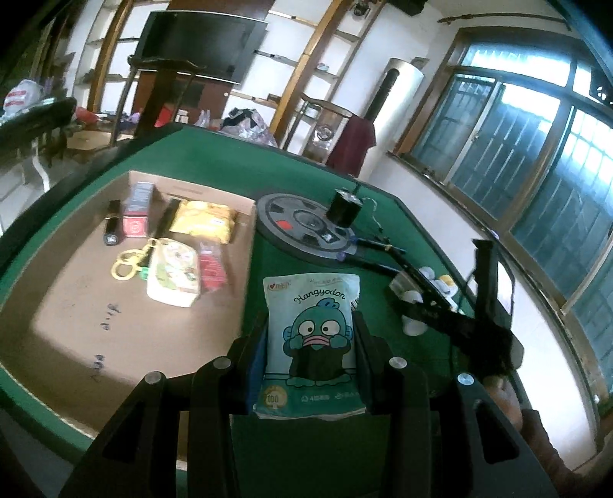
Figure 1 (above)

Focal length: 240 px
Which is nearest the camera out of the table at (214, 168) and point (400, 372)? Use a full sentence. In the depth comparison of the table at (214, 168) and point (400, 372), the closer one is point (400, 372).
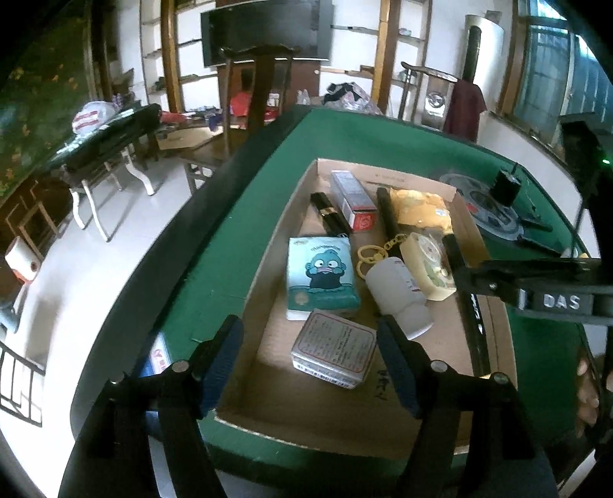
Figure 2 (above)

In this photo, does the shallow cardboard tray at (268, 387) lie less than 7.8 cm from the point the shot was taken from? no
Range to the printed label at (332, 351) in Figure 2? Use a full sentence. The camera is separated from the printed label at (332, 351) in Figure 2 by 13.3 cm.
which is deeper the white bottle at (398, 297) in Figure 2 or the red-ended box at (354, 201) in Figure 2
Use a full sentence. Out of the white bottle at (398, 297) in Figure 2 and the red-ended box at (354, 201) in Figure 2, the one further from the camera is the red-ended box.
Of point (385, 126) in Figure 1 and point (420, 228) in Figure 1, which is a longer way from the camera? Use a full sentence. Checking point (385, 126) in Figure 1 against point (420, 228) in Figure 1, the farther from the camera turns out to be point (385, 126) in Figure 1.
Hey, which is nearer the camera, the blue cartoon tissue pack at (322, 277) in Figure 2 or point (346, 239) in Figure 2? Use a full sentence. Between the blue cartoon tissue pack at (322, 277) in Figure 2 and point (346, 239) in Figure 2, the one that comes first in depth is the blue cartoon tissue pack at (322, 277) in Figure 2.
